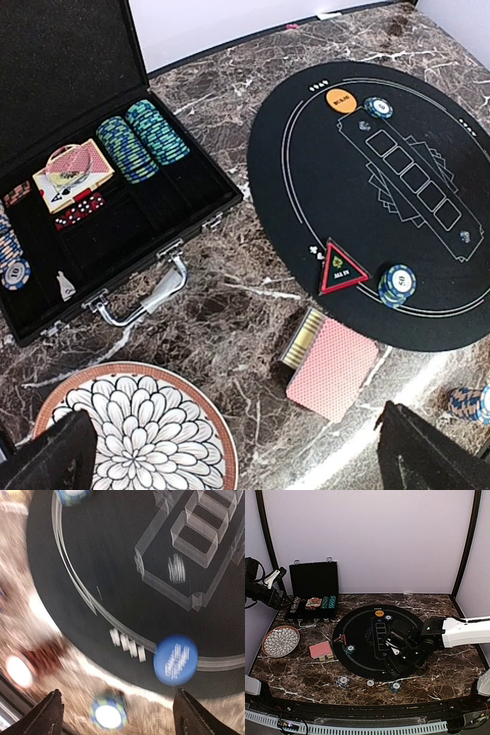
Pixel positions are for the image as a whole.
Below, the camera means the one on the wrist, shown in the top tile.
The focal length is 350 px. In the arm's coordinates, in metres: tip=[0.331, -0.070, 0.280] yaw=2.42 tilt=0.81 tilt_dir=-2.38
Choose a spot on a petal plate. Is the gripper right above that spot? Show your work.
Petal plate: at (146, 434)
Going straight down, the gripper lands at: (215, 396)
Offset right in the picture ~ -0.069 m
Offset up in the picture ~ -0.041 m
Picture right, in the arm's axes = (cos(yaw), sin(yaw)) = (cos(2.42), sin(2.42)) = (-0.751, 0.661)
Picture up, in the arm's axes = (-sin(yaw), cos(yaw)) = (-0.661, -0.751)
Move = offset right * picture right + offset up * picture up = -0.069 * (-0.751, 0.661) + (-0.041) * (-0.661, -0.751) = (0.079, -0.015) m
New position = tip + move = (0.331, -0.070) + (0.079, -0.015) = (0.410, -0.085) m
Length of the move = sqrt(0.079**2 + (-0.015)**2) = 0.080 m
Lined up (within 0.02 m)? 0.080 >= 0.02, so no
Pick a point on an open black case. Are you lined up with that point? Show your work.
Open black case: at (13, 61)
Going straight down, the gripper lands at: (215, 396)
Offset right in the picture ~ -0.226 m
Offset up in the picture ~ 0.318 m
Picture right, in the arm's axes = (cos(yaw), sin(yaw)) = (cos(2.42), sin(2.42)) = (-0.751, 0.661)
Picture up, in the arm's axes = (-sin(yaw), cos(yaw)) = (-0.661, -0.751)
Move = offset right * picture right + offset up * picture up = -0.226 * (-0.751, 0.661) + 0.318 * (-0.661, -0.751) = (-0.040, -0.388) m
New position = tip + move = (0.331, -0.070) + (-0.040, -0.388) = (0.291, -0.458) m
Length of the move = sqrt((-0.040)**2 + (-0.388)**2) = 0.390 m
Lined up (within 0.02 m)? 0.390 >= 0.02, so no
